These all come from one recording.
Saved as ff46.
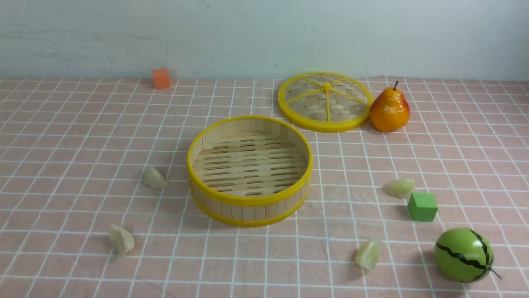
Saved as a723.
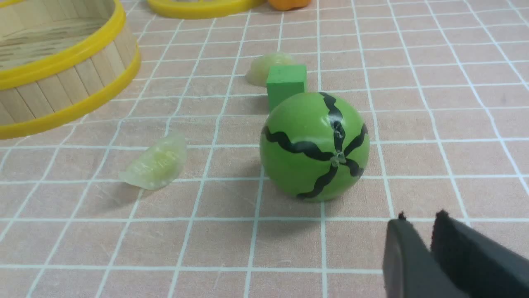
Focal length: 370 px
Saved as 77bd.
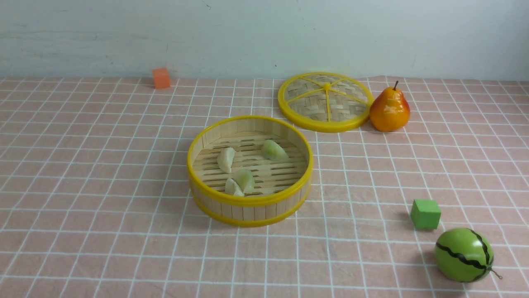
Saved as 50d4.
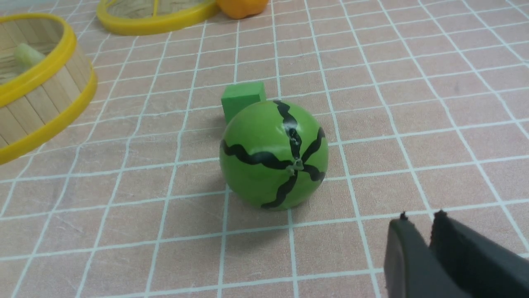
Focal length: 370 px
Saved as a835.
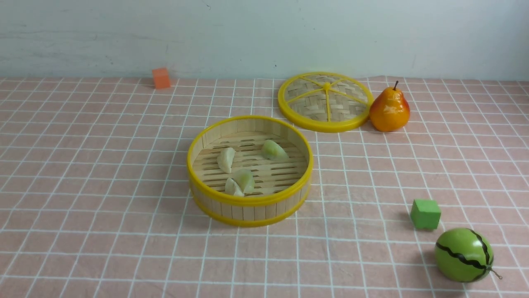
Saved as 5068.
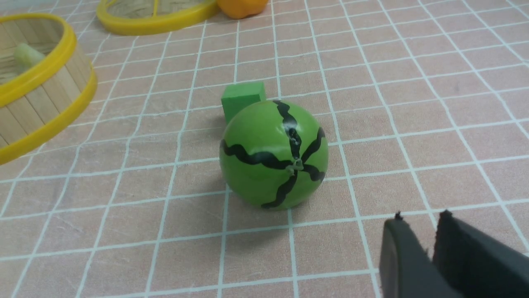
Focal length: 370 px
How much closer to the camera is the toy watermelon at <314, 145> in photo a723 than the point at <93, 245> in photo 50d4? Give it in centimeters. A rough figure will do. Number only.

5

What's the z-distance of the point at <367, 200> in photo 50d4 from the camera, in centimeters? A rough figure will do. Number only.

28

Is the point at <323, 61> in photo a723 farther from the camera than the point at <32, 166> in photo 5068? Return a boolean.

True

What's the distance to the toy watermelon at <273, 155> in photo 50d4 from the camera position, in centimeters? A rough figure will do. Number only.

23

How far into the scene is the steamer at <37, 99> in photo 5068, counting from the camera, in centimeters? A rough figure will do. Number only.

36

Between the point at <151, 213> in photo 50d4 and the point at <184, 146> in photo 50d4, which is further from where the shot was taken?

point at <184, 146> in photo 50d4

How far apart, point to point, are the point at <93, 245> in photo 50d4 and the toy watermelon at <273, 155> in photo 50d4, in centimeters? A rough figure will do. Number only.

16

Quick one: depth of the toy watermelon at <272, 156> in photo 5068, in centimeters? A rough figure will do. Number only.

23

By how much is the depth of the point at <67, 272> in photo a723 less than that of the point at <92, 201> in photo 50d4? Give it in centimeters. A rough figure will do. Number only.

5

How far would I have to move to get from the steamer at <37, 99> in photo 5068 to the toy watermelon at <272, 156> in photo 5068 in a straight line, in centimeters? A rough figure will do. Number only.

27

